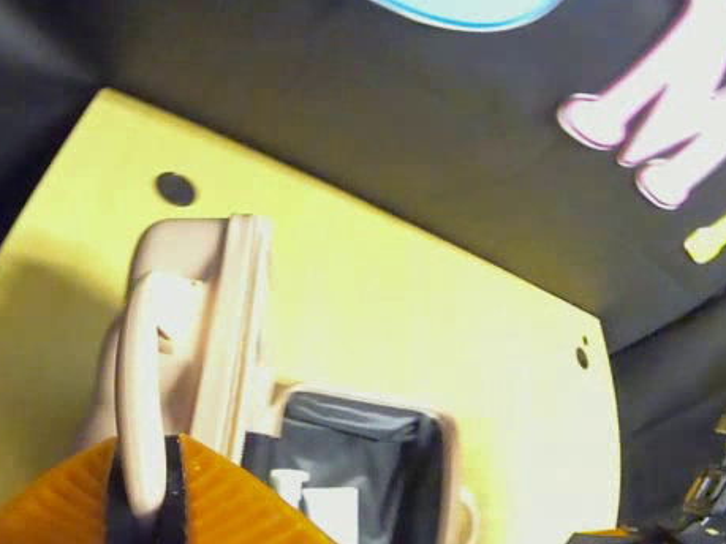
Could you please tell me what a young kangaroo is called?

A joey

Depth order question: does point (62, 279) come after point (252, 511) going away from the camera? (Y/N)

Y

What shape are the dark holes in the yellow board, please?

Round or oval

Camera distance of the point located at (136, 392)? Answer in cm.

11.2 cm or so.

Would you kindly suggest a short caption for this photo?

Gripper reaching for an open pale case

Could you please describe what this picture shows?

Orange gripper fingers reach toward an open pale pink case with a dark interior, which rests on a yellow board over a black surface.

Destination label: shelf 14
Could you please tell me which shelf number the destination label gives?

The destination label gives shelf 14.

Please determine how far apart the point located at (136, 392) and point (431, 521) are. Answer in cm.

Around 43.3 cm, point to point.

